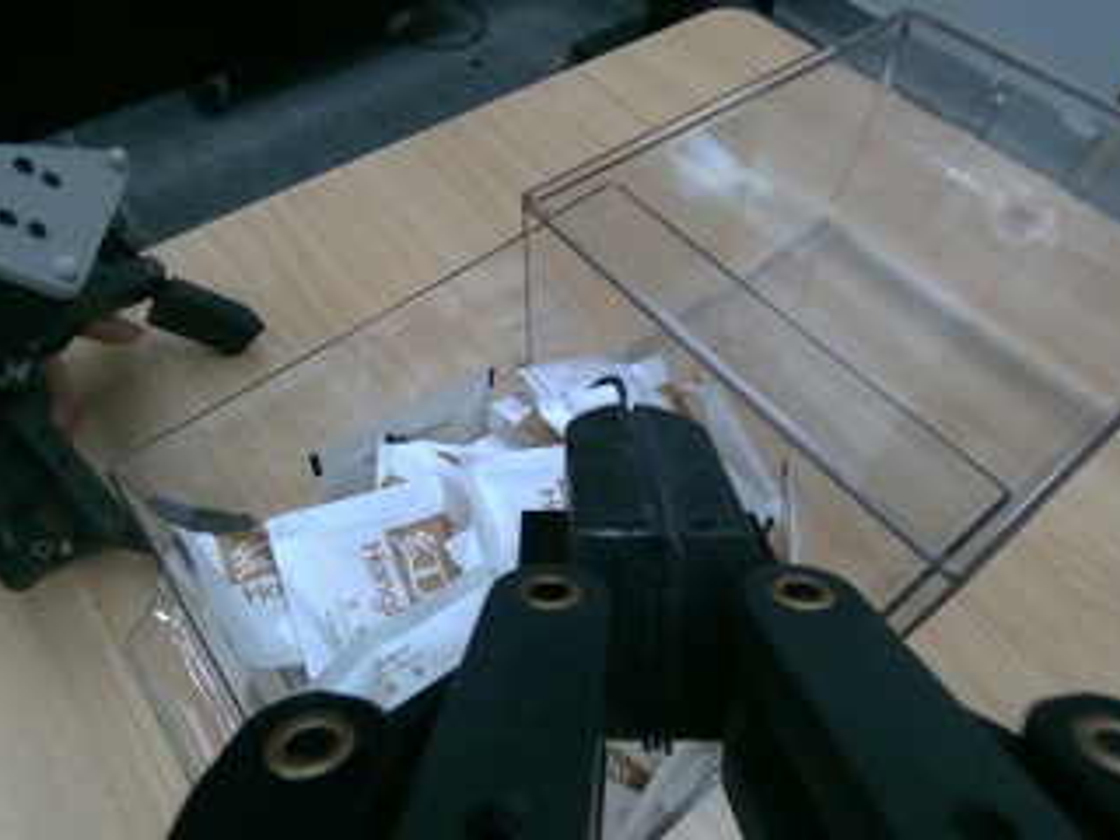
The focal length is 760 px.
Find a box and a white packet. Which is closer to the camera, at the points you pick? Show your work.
Box: at (911, 250), depth ≈ 35.7 cm
White packet: at (239, 586), depth ≈ 20.9 cm
Compare the depths: 20.9 < 35.7
Closer to the camera: white packet
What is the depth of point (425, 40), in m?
1.431
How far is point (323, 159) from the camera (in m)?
1.233
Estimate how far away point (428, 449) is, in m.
0.235
